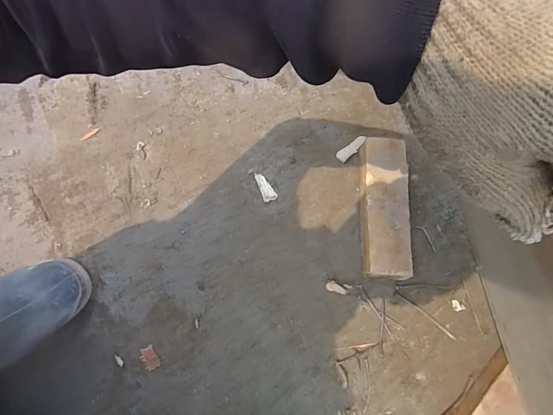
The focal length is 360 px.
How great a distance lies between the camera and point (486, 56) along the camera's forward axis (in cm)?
11.7

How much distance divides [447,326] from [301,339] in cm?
20.8

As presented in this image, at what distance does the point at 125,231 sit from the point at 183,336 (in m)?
0.177

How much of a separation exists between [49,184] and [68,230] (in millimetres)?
82

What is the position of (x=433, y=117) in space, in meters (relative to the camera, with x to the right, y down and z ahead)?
(0.060, -0.034, 0.136)

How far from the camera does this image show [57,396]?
0.469 metres

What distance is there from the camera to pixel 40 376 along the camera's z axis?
47.1 cm

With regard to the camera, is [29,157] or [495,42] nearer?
[495,42]

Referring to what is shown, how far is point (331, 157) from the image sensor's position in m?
0.589

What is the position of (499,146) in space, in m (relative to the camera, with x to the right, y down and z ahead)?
(0.079, -0.021, 0.127)

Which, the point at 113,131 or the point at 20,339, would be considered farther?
the point at 113,131

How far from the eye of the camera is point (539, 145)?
0.118 meters

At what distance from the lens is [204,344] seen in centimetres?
49.5

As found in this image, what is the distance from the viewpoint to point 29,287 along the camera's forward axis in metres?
0.469

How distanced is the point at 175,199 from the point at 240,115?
18.0 centimetres

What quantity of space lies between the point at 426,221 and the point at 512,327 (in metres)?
0.200

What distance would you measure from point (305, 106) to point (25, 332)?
518 millimetres

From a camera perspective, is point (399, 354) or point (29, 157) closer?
point (399, 354)

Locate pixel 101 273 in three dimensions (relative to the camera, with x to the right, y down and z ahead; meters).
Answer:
(-0.252, 0.095, 0.518)

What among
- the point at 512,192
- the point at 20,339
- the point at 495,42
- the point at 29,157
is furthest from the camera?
the point at 29,157

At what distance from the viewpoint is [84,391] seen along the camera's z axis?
474 millimetres

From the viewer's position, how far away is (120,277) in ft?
1.698

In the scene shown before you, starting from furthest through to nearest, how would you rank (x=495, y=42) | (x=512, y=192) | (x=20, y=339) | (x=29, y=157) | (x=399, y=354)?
1. (x=29, y=157)
2. (x=399, y=354)
3. (x=20, y=339)
4. (x=512, y=192)
5. (x=495, y=42)
